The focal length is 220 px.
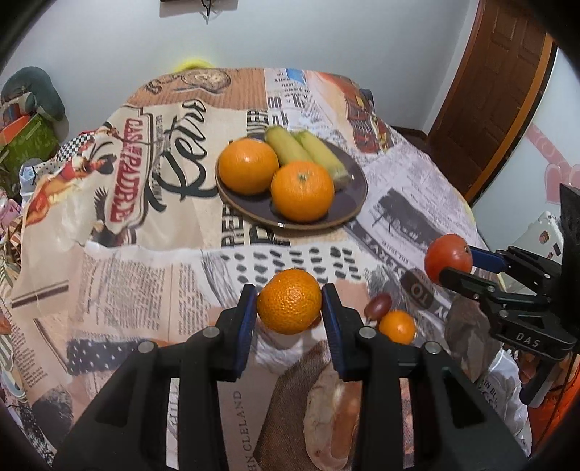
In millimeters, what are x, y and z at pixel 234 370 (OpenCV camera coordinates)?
(-19, 48, 65)

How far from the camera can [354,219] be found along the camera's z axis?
0.257 metres

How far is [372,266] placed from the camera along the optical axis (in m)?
0.217

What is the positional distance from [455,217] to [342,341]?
35.3cm

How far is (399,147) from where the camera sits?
0.402 metres

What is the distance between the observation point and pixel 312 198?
0.207m

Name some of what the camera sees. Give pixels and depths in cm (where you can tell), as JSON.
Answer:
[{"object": "dark red fruit", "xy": [378, 305], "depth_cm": 17.9}, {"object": "wooden door", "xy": [493, 90]}, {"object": "dark plate", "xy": [353, 197], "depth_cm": 26.7}]

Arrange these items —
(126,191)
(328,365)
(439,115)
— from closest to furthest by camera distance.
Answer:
(328,365), (126,191), (439,115)

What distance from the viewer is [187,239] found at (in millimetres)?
210

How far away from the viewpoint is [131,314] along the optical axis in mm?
143

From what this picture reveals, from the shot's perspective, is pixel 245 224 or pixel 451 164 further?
pixel 451 164

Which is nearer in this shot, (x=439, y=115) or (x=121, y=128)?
(x=121, y=128)

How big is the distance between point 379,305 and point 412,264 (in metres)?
0.088

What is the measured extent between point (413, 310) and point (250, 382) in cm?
17.2

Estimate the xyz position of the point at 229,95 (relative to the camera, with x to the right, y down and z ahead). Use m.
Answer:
(-0.138, -0.311, 0.420)

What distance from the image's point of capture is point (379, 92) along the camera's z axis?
140.3 cm

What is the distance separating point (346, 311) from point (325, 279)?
0.354ft

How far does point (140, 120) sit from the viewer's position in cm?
31.6
